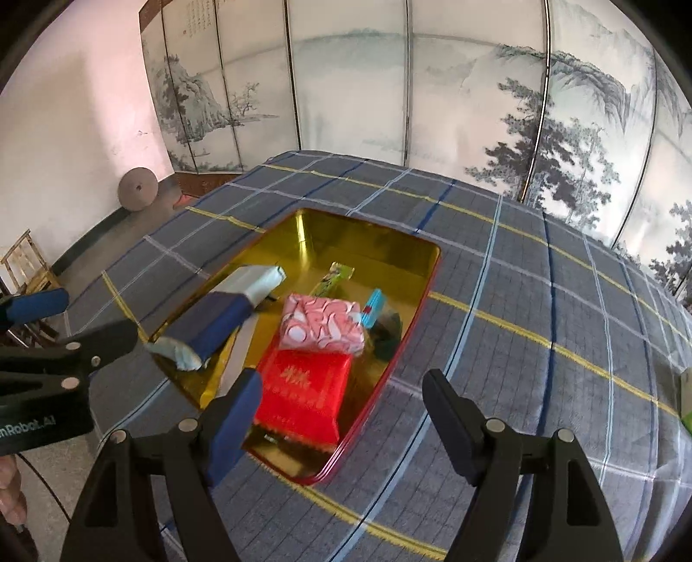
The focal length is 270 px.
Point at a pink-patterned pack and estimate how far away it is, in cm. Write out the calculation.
Pixel: (322, 324)
Opposite edges: (281, 321), (364, 328)
Size in the image = √((364 - 281)² + (328 - 321)²) = 83 px
Actual size ≈ 4.8 cm
Depth = focal length × actual size / size in the image = 270 × 4.8 / 83 = 15.6 cm
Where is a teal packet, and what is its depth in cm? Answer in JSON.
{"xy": [373, 307], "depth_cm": 20.4}
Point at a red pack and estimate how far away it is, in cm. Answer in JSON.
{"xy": [303, 389], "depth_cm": 14.2}
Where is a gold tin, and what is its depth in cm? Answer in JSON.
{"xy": [303, 229], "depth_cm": 32.0}
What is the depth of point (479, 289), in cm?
27.1
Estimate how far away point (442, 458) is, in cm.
15.8
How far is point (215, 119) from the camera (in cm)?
118.6
